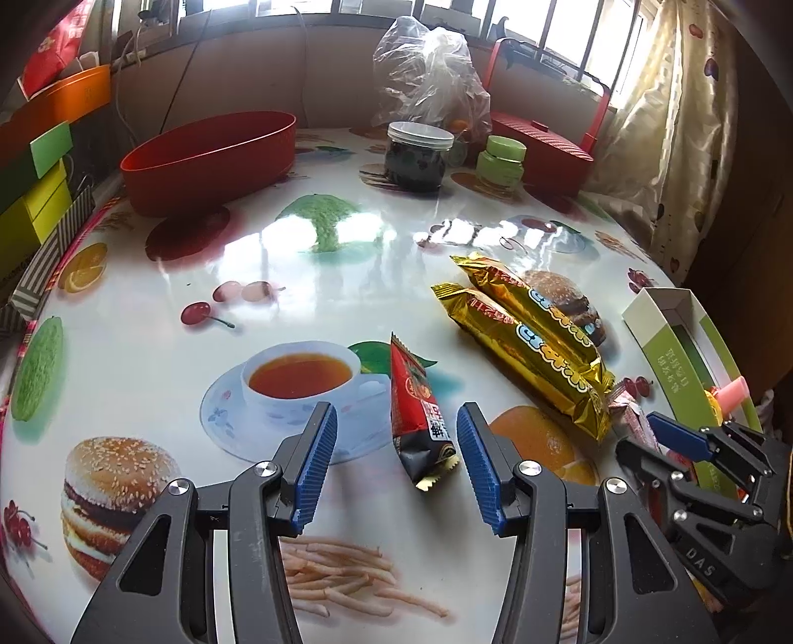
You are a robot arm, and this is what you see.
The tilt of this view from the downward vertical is 41°.
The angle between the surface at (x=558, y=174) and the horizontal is 88°.
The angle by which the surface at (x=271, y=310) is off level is 0°.
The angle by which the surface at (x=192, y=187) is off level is 89°.
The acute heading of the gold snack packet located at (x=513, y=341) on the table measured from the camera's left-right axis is 44°.
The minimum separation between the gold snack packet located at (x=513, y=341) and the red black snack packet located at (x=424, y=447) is 5 centimetres.
